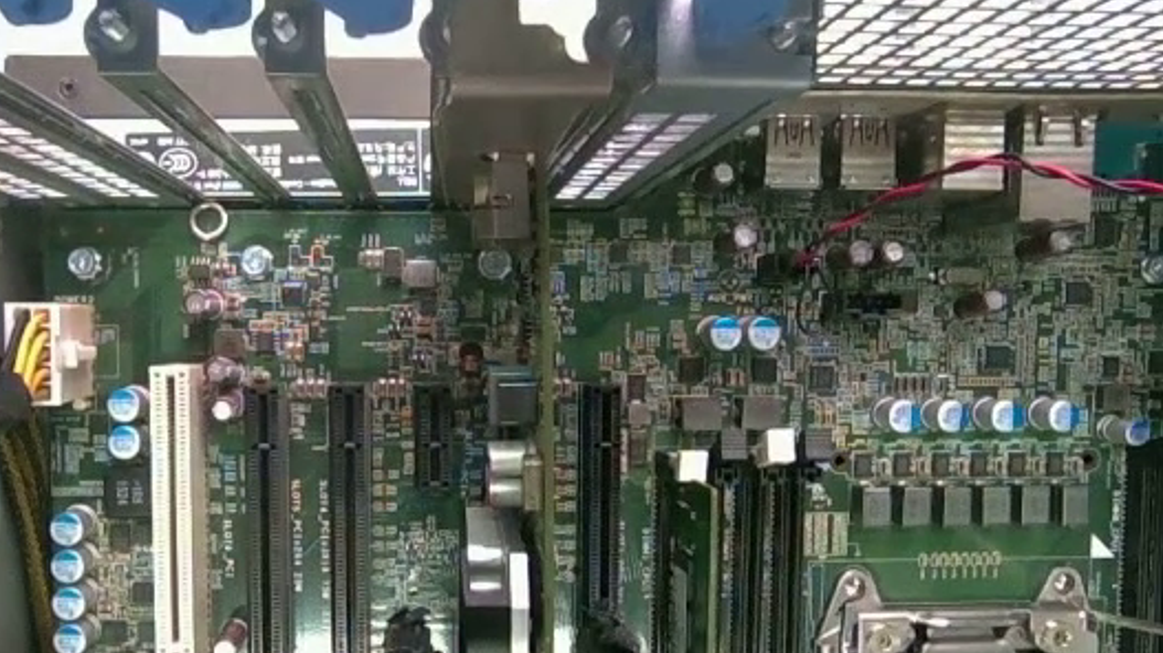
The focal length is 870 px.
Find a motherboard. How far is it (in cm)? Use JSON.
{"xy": [835, 470], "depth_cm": 22.0}
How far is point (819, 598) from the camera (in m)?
0.221
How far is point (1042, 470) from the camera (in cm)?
22.2
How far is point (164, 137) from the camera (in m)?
0.146
